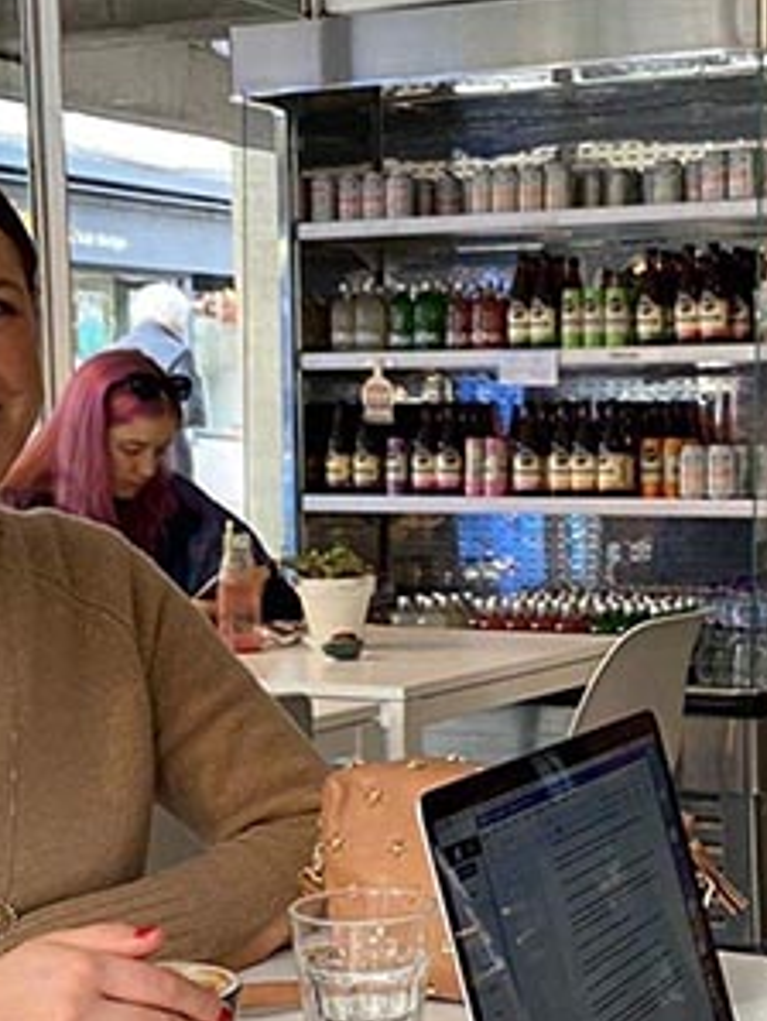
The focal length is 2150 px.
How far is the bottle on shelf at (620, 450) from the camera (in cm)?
500.0
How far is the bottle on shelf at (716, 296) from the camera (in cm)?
481.6
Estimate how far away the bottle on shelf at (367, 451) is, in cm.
534.0
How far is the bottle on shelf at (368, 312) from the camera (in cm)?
530.9
